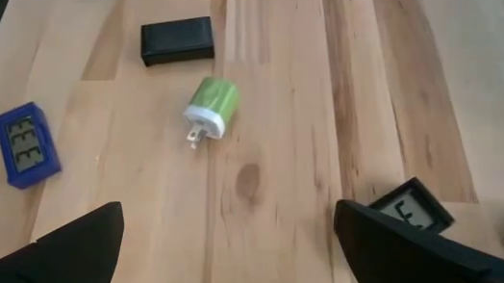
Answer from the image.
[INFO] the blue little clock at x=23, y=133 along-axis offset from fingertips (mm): 140
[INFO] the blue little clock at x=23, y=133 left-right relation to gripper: left
